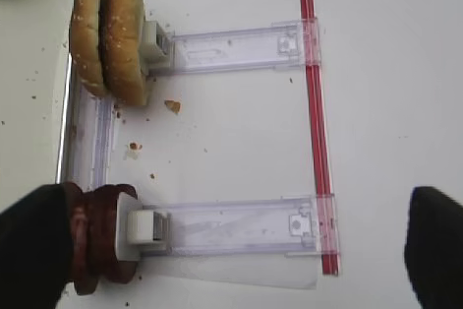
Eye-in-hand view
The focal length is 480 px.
Lateral offset direction of the meat patties at x=100, y=247 relative to the TCP: left or right? -> left
how far ahead of the gripper tips is the meat patties at x=100, y=247 along its axis -> 135mm
